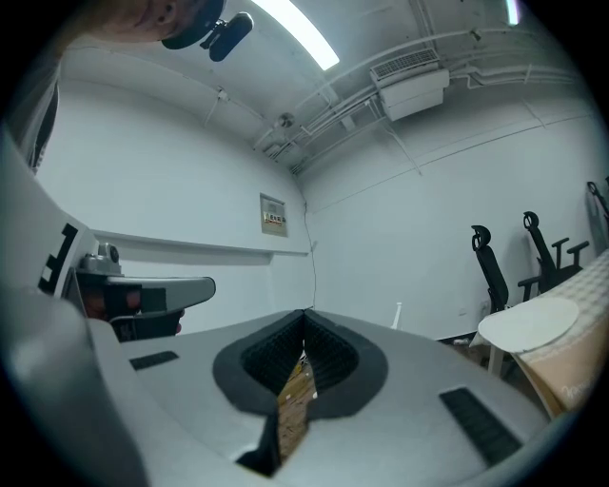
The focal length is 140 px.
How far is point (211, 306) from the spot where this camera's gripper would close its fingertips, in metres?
1.278

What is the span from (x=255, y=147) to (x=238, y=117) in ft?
1.510

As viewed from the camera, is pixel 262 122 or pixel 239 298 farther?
pixel 262 122

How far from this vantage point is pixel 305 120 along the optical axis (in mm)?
1614

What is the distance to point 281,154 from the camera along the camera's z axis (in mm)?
1944

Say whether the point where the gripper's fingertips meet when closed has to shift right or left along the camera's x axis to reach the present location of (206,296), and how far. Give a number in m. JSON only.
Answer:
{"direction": "left", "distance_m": 0.099}

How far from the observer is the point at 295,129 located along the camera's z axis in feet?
5.521

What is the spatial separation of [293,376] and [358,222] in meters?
1.846

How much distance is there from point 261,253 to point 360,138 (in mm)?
2120

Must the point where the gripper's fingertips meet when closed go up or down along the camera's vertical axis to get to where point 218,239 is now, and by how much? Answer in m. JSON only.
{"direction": "up", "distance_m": 0.086}

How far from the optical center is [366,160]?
1.693m

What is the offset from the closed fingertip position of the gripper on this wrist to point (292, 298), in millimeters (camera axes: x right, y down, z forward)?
(-126, 613, 1559)

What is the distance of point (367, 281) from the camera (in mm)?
1591

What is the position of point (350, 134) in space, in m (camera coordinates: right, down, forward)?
(0.676, -1.563, 1.722)

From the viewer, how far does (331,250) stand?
1.938 meters

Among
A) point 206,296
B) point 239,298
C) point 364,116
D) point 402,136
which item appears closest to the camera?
point 206,296

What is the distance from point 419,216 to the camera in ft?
4.222

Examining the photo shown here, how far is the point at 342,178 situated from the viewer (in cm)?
191.6

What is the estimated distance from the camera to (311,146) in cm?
211.2

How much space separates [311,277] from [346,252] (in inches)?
24.42

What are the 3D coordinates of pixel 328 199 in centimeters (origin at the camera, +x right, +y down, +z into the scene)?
(36.8, -64.3, 203.3)

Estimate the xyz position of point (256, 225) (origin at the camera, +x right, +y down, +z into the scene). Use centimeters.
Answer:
(-49.4, -18.1, 145.6)

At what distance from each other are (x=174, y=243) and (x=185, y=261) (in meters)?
0.172

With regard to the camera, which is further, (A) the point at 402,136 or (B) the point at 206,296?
(A) the point at 402,136

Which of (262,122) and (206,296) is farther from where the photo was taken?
(262,122)

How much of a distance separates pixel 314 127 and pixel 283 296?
2182 millimetres

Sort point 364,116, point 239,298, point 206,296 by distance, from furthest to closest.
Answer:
1. point 364,116
2. point 239,298
3. point 206,296
